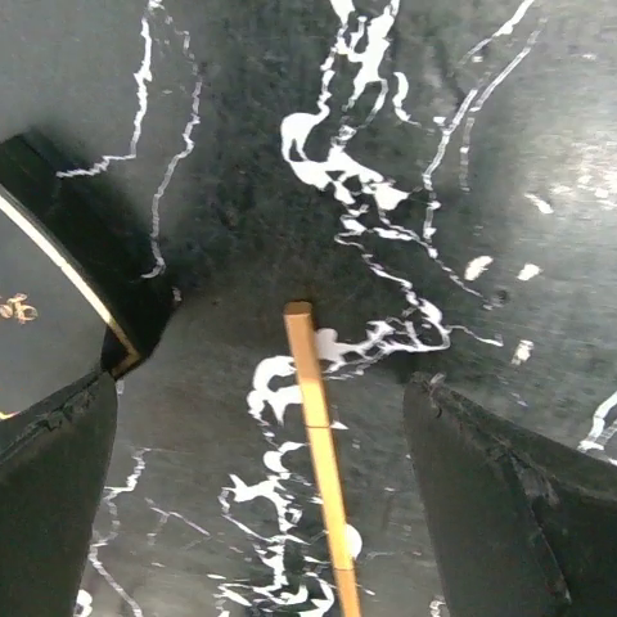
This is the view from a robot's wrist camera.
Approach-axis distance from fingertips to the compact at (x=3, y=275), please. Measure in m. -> 0.011 metres
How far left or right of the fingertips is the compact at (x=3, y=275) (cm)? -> left: 6.2 centimetres
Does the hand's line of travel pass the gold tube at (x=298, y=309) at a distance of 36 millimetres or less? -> yes
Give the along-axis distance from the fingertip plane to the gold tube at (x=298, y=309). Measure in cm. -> 1.2 centimetres
